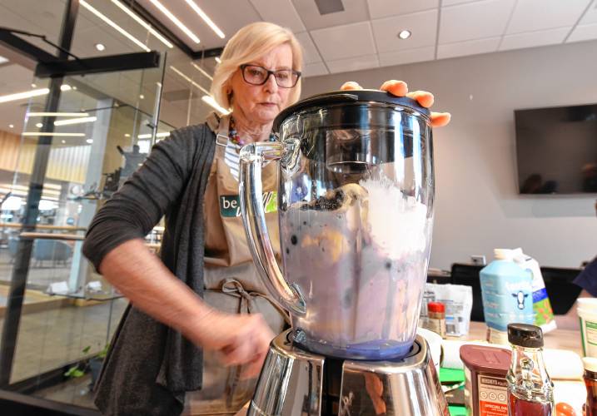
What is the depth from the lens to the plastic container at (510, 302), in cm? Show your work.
Edge pixels: (496, 248), (506, 345)
Real size across the view ~ 21.7 cm
Apparent size = sqrt((506 - 496)**2 + (345 - 248)**2) = 98 px
Focal length ~ 310 px
Depth = focal length * real size / apparent size = 310 * 21.7 / 98 = 68.6 cm
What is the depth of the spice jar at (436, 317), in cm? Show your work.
Edge pixels: (441, 302), (441, 337)
Real size across the view ~ 8.6 cm
Apparent size = 337 - 302 = 35 px
Depth = focal length * real size / apparent size = 310 * 8.6 / 35 = 76.2 cm
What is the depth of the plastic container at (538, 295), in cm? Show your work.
Edge pixels: (520, 248), (548, 332)
Real size across the view ~ 21.7 cm
Apparent size = sqrt((548 - 520)**2 + (332 - 248)**2) = 89 px
Depth = focal length * real size / apparent size = 310 * 21.7 / 89 = 75.6 cm
